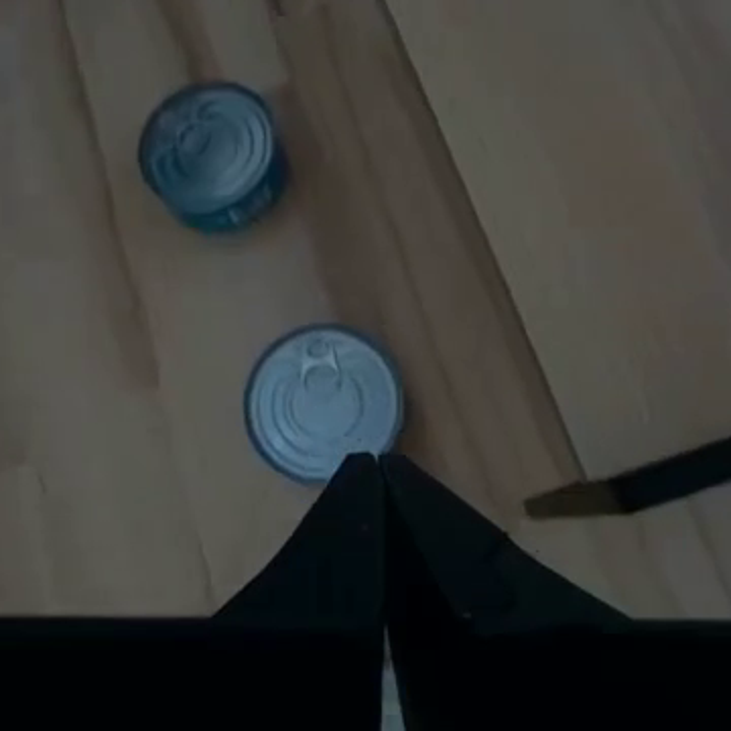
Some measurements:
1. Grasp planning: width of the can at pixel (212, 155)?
3.2 inches
